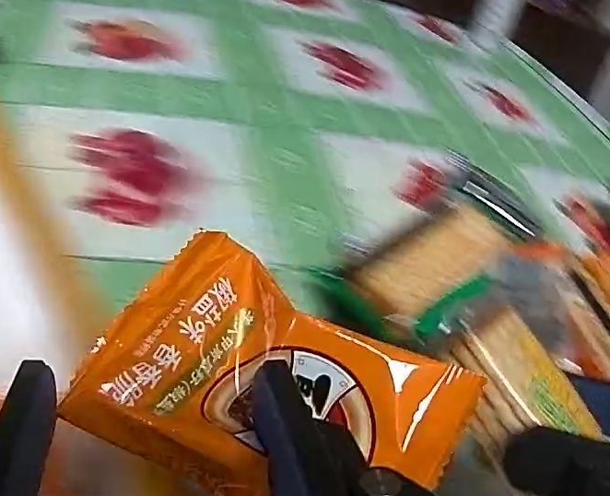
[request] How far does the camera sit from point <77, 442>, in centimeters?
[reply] 18.4
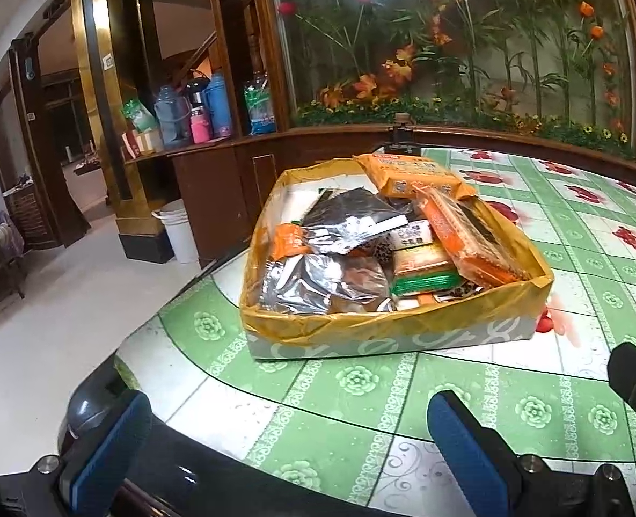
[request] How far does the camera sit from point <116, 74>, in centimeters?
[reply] 151.9
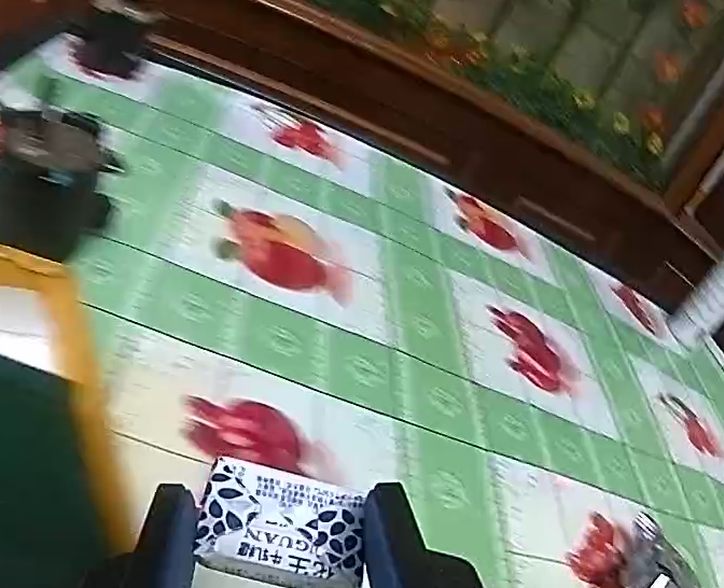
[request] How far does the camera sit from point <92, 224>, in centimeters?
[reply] 31.6
